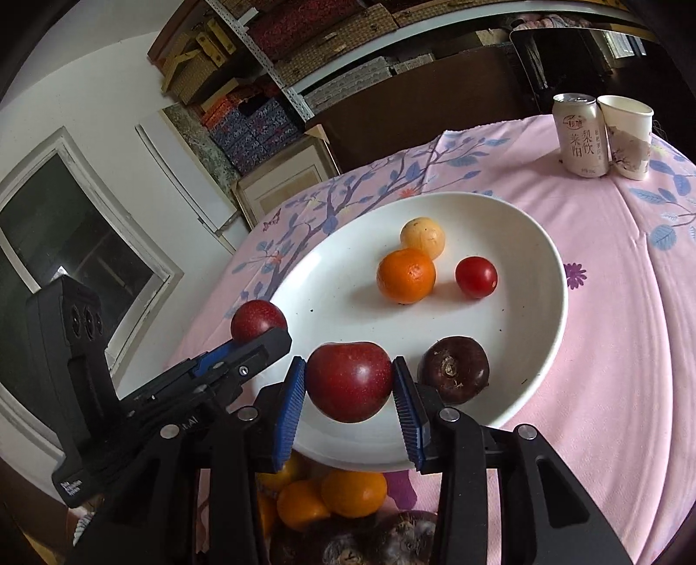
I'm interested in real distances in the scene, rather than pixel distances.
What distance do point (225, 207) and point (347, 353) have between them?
60.02 inches

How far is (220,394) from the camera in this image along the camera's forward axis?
0.105 meters

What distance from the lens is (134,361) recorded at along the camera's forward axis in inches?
34.49

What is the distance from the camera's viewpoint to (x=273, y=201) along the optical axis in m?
1.277

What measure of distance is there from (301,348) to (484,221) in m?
0.199

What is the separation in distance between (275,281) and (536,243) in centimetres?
32.4

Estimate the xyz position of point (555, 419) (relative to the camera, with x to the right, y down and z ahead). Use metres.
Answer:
(0.113, 0.068, 0.103)

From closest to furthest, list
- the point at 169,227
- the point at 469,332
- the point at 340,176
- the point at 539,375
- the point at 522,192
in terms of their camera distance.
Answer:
the point at 539,375, the point at 469,332, the point at 522,192, the point at 340,176, the point at 169,227

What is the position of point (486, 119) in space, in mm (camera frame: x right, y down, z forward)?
(501, -651, 731)

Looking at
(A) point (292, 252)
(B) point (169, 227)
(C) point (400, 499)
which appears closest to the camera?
(C) point (400, 499)

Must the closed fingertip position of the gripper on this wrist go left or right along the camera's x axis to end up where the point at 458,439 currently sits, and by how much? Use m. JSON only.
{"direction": "right", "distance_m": 0.029}

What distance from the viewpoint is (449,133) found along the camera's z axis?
41.0 centimetres

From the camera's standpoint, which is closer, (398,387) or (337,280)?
(398,387)

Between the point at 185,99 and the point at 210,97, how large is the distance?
15.6 centimetres

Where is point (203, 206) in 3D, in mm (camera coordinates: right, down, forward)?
(-791, -487, 1241)

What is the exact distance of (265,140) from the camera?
118.5 centimetres

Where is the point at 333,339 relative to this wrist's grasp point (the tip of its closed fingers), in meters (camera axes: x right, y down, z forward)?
(-0.015, 0.001, 0.101)

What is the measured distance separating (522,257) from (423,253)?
0.077 meters

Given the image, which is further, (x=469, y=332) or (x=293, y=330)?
(x=293, y=330)

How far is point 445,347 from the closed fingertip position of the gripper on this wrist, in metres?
0.055

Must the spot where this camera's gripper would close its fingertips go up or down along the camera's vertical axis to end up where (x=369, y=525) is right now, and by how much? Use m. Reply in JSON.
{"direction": "down", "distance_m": 0.083}

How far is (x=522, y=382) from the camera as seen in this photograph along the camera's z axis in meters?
0.105

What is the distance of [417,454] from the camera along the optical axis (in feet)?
0.217

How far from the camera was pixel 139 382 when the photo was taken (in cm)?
88.7

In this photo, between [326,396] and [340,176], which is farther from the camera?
[340,176]

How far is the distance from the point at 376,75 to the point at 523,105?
580 millimetres

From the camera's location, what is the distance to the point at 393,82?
76.1 centimetres
